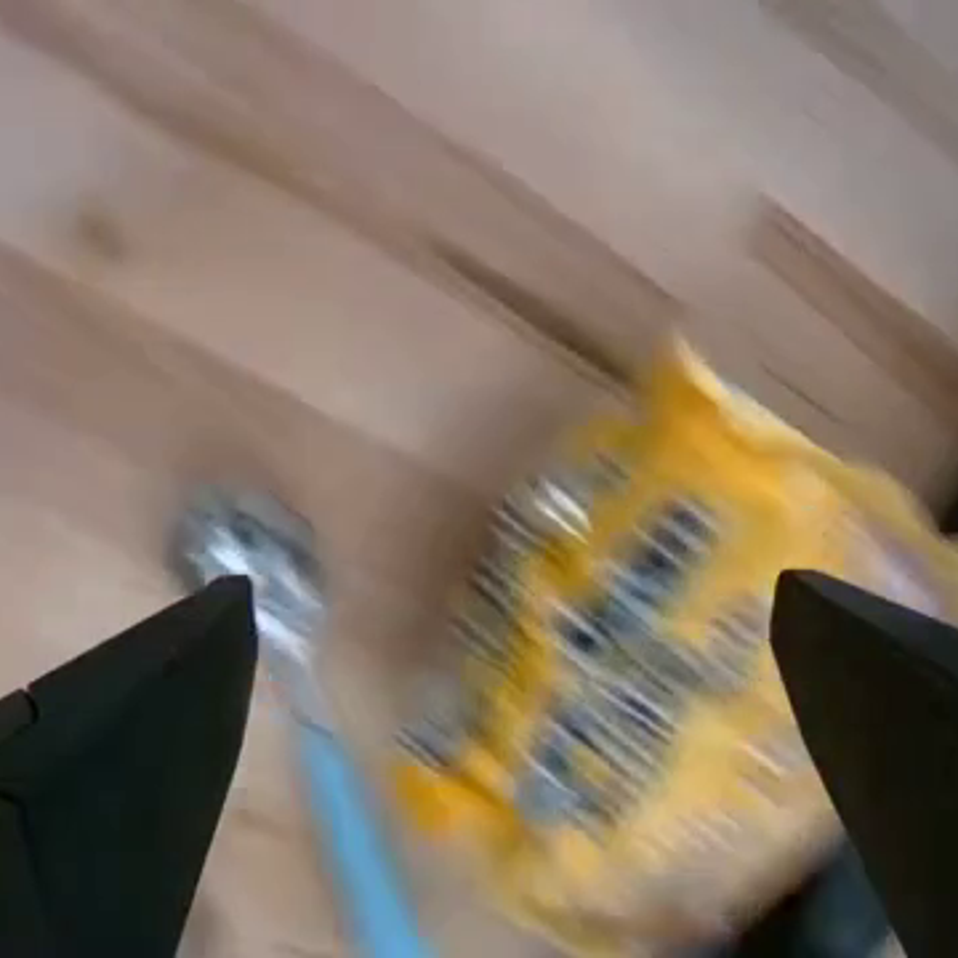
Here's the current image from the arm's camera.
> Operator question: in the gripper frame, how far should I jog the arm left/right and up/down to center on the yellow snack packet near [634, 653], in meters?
To center the yellow snack packet near [634, 653] on the tool axis, the gripper moves 0.023 m to the right and 0.035 m down.
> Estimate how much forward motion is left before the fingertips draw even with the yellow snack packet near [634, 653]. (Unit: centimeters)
Ignoring sideways offset, the yellow snack packet near [634, 653] is ahead of the fingertips along the tool axis by 4.7 cm.
